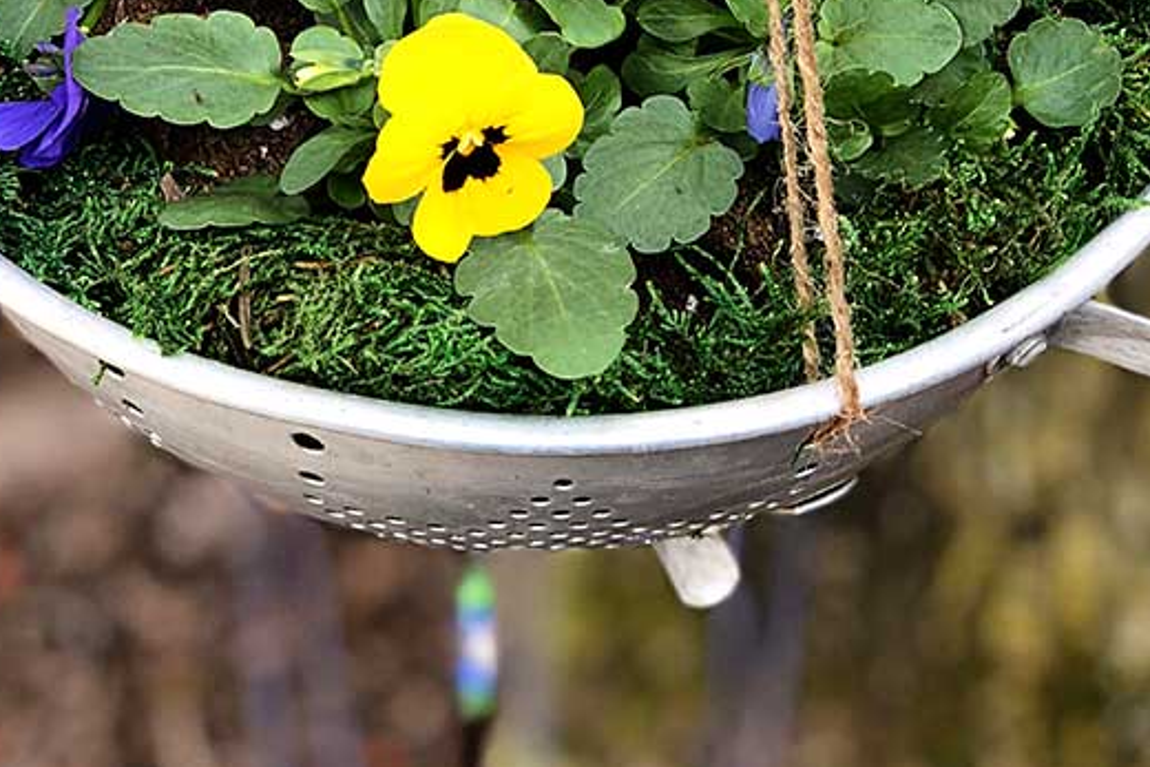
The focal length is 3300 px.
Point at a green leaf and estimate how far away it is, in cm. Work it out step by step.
Pixel: (186, 67)
Edge pixels: (74, 65), (279, 71)
Span in pixels = sqrt((279 - 74)^2 + (71 - 65)^2) = 205 px
True span: about 4.1 cm
Depth = focal length * true span / span in pixels = 3300 * 4.1 / 205 = 66.0 cm
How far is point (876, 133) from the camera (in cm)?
67.9
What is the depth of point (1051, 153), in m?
0.69
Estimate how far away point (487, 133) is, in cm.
61.9
